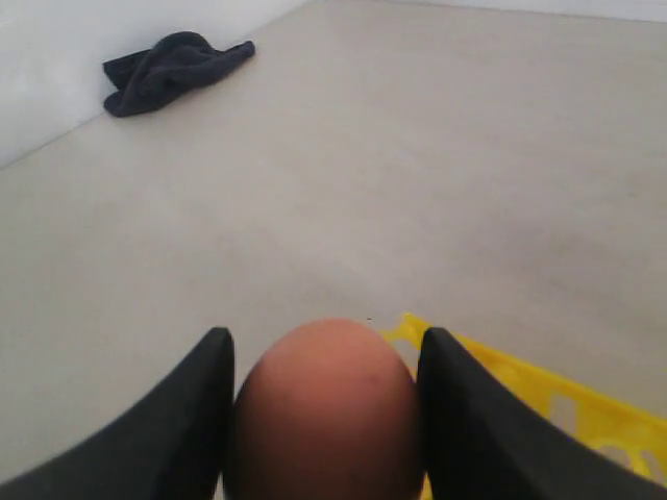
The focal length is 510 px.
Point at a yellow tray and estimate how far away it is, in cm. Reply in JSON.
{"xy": [612, 427], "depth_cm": 20.0}
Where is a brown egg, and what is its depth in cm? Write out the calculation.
Pixel: (327, 406)
Endpoints: (235, 409), (418, 409)
Size in the image = 418 - 235 = 183 px
Physical size ~ 3.7 cm
Distance = focal length * physical size / size in the image = 510 * 3.7 / 183 = 10.3 cm
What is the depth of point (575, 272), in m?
0.268
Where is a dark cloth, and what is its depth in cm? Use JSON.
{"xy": [153, 77], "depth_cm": 64.7}
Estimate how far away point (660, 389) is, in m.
0.209
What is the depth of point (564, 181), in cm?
32.4
